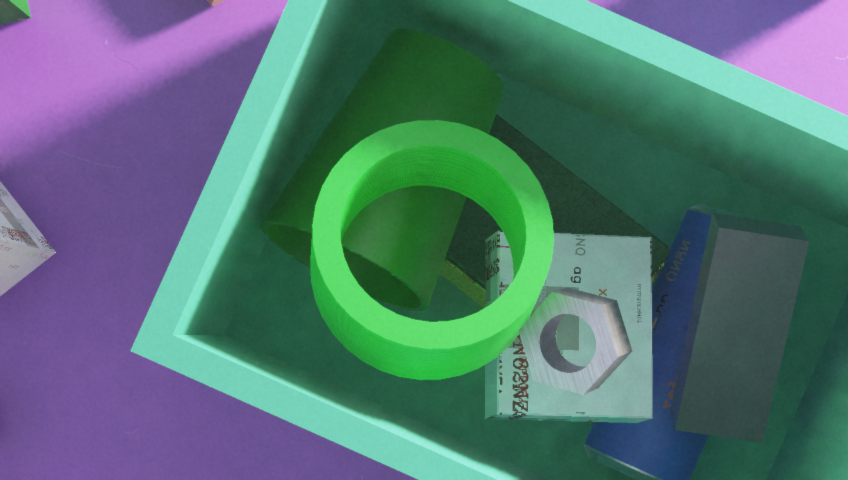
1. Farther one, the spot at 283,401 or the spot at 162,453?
The spot at 162,453 is further away.
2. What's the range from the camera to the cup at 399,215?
Roughly 35.8 inches from the viewpoint.
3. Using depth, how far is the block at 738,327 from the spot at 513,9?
7.9 inches or so.
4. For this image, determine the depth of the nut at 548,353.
The nut at 548,353 sits about 34.6 inches away.
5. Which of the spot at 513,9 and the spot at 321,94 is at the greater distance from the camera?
The spot at 321,94 is the more distant one.
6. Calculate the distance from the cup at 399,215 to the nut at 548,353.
About 3.6 inches, straight-line.
